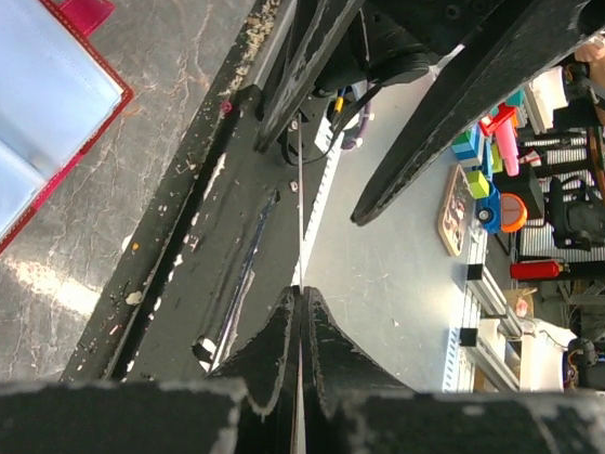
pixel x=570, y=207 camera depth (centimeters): 356.7
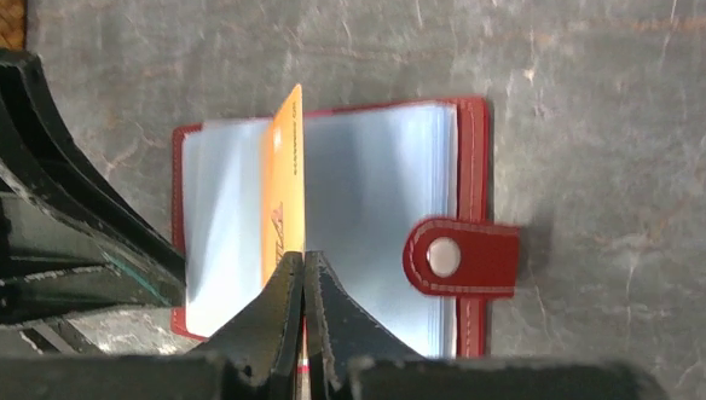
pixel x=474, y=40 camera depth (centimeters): 17.4
